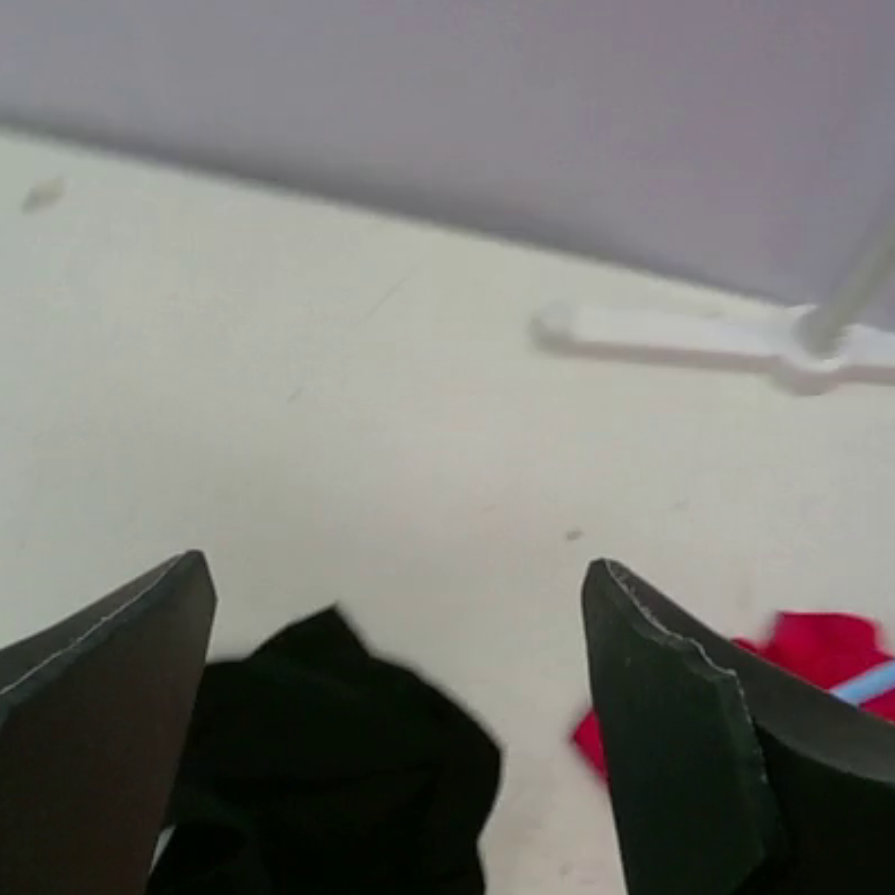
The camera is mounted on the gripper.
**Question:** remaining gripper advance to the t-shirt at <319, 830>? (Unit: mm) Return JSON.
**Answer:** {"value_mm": 64}

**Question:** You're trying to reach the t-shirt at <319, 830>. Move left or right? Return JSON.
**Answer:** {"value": "left"}

